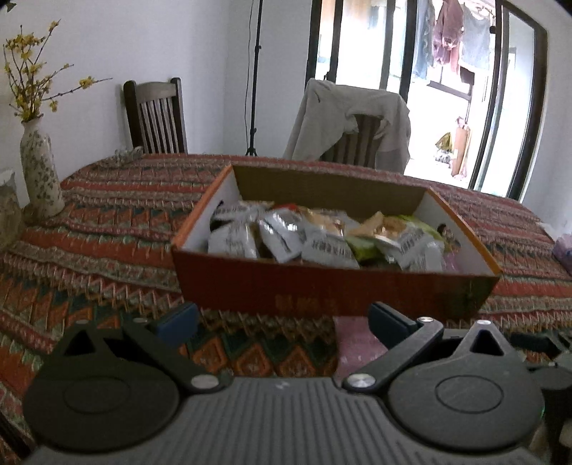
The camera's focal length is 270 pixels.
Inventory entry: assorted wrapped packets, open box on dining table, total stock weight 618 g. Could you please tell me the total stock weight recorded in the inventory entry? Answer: 618 g
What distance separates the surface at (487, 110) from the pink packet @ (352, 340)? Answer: about 259.6 centimetres
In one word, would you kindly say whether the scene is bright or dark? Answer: Bright
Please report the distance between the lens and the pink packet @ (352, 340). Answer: about 20.7 centimetres
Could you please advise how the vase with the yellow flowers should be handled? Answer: Gently, keeping it upright
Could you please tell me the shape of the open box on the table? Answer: Rectangular, with an open top
